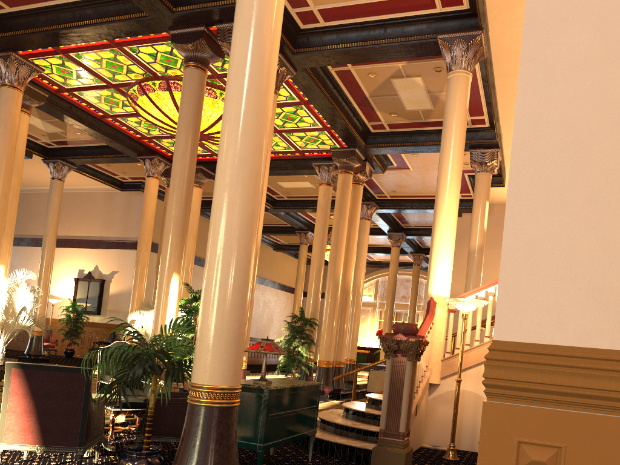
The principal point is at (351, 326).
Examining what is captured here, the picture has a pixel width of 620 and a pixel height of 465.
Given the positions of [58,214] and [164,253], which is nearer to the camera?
[164,253]

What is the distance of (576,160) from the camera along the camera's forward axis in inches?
67.1

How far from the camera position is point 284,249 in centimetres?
2687

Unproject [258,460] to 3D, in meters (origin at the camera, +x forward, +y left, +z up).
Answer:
(4.63, 0.80, -1.18)

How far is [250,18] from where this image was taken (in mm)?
3751

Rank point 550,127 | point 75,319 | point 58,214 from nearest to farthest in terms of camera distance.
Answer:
point 550,127 < point 58,214 < point 75,319

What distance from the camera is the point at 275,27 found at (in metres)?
3.83

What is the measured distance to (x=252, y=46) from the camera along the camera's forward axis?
3742 mm

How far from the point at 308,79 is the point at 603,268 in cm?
883

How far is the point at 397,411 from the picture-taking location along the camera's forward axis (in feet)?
18.8

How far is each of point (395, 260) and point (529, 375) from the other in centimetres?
1902

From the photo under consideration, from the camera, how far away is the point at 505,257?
1.75m

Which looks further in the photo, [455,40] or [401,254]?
[401,254]

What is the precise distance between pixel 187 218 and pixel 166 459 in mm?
4250

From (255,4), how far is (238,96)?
0.68 m

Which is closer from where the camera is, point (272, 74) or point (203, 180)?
point (272, 74)

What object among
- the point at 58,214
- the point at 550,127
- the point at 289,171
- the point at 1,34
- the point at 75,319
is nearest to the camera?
the point at 550,127

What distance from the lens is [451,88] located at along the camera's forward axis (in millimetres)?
7624

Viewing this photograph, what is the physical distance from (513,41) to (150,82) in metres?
6.80

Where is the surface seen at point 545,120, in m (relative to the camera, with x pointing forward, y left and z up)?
(1.75, -0.63, 0.68)

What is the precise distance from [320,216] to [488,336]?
23.8 feet

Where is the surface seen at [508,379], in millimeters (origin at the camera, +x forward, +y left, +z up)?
(1699, -509, -173)

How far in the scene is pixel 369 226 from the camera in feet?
54.8
